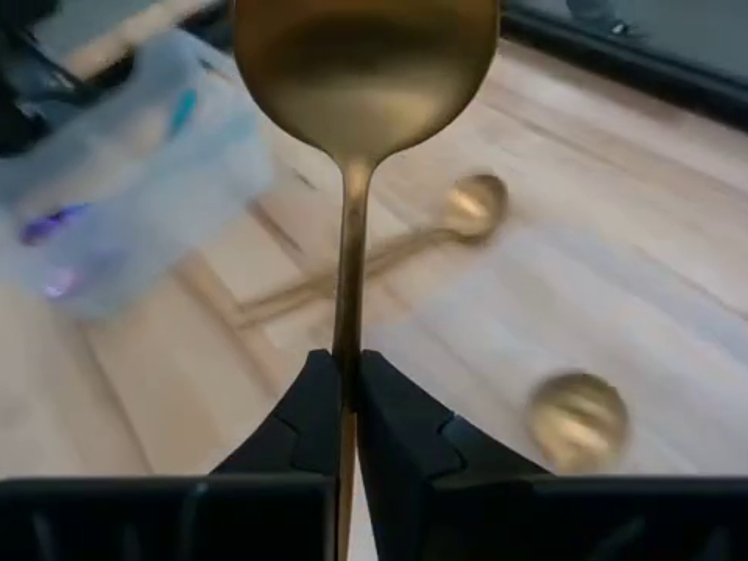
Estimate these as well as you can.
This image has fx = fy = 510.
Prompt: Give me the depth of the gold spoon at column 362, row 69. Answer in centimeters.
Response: 10.1

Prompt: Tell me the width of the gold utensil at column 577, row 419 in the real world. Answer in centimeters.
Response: 4.0

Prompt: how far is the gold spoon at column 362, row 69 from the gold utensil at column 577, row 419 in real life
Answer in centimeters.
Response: 18.6

